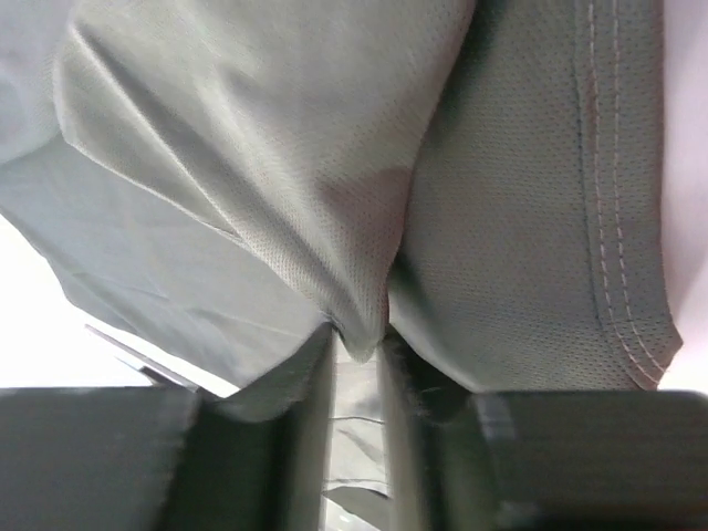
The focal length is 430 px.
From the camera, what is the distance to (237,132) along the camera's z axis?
0.390 ft

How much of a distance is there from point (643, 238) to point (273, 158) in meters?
0.089

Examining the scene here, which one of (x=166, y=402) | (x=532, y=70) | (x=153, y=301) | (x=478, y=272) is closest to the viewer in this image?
(x=166, y=402)

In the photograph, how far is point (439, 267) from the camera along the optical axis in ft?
0.380

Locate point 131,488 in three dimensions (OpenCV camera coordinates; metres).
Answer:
(-0.018, 0.016, 0.030)

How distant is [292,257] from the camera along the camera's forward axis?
0.127 meters

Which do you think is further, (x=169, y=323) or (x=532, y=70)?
(x=169, y=323)

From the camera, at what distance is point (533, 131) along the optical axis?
0.268ft

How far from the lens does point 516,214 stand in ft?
0.312

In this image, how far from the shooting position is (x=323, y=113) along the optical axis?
10.0 centimetres

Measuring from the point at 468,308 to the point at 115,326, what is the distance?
0.461m

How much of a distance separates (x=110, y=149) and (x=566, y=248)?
160 mm

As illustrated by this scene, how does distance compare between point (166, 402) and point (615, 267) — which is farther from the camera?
point (615, 267)

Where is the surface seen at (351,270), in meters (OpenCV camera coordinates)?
(-0.004, 0.000, 0.118)

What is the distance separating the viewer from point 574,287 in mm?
94

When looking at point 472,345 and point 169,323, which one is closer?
point 472,345

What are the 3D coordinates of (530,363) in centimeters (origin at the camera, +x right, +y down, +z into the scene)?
(4.4, 2.5, 11.0)

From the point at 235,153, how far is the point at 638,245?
0.109 m

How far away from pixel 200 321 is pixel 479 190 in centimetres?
25.3

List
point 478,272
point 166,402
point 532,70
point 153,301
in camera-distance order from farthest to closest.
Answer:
point 153,301, point 478,272, point 532,70, point 166,402

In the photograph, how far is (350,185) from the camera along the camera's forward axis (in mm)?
107

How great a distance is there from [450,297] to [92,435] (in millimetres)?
97

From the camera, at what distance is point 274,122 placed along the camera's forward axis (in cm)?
10.7
